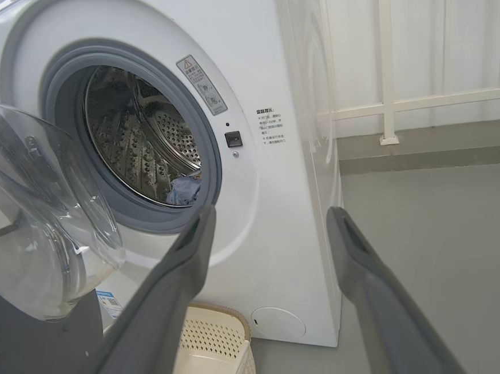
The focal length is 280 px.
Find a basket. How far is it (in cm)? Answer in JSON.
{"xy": [215, 352], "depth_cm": 54.3}
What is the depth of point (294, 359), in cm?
53.3
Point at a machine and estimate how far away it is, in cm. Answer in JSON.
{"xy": [164, 57], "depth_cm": 36.0}
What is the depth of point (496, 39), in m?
0.89
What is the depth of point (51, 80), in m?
0.42
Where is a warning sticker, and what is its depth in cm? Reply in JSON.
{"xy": [187, 64], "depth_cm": 35.6}
